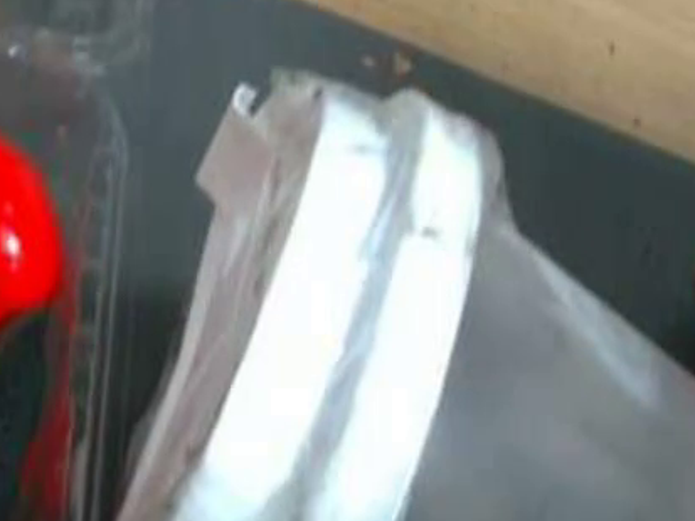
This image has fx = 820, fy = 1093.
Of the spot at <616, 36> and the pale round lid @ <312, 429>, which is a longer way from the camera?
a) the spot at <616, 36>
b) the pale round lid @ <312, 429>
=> a)
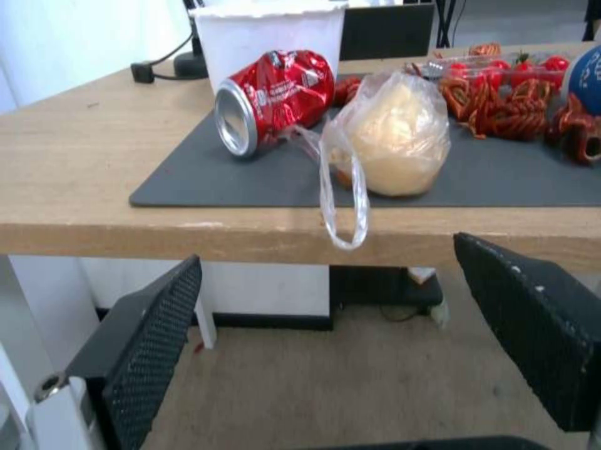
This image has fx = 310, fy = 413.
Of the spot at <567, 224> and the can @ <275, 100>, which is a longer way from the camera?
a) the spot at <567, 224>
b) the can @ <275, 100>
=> b)
